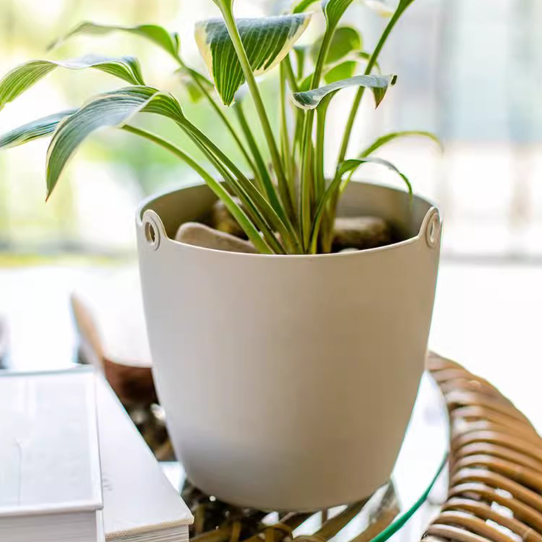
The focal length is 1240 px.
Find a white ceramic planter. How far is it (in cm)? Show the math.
Pixel: (288, 353)
Edges: (218, 495), (372, 185)
Size in pixels = √((372 − 218)² + (495 − 185)²) = 346 px
Actual size ≈ 20.0 cm
Depth = focal length × actual size / size in pixels = 1240 × 20.0 / 346 = 71.7 cm
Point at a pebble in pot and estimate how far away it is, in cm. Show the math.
Pixel: (211, 238)
Edges: (177, 230), (256, 251)
Size in pixels = √((256 − 177)² + (251 − 230)²) = 82 px
Actual size ≈ 5.1 cm
Depth = focal length × actual size / size in pixels = 1240 × 5.1 / 82 = 77.1 cm
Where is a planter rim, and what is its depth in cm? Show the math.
Pixel: (161, 230)
Edges: (135, 223), (438, 232)
Size in pixels = √((438 − 135)² + (232 − 223)²) = 303 px
Actual size ≈ 17.5 cm
Depth = focal length × actual size / size in pixels = 1240 × 17.5 / 303 = 71.6 cm
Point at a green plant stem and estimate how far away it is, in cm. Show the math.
Pixel: (349, 130)
Edges: (323, 249), (399, 6)
Size in pixels = √((399 − 323)² + (249 − 6)²) = 255 px
Actual size ≈ 15.9 cm
Depth = focal length × actual size / size in pixels = 1240 × 15.9 / 255 = 77.3 cm
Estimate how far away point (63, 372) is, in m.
0.80
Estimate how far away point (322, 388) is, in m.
0.71
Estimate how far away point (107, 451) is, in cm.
74.8
